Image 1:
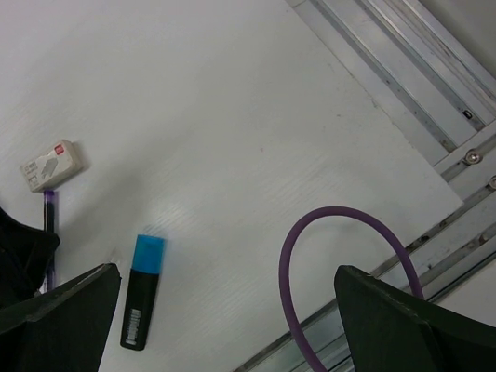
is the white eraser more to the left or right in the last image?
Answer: left
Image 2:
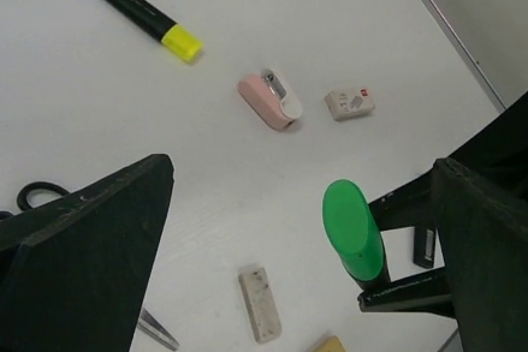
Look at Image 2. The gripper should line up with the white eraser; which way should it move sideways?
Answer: right
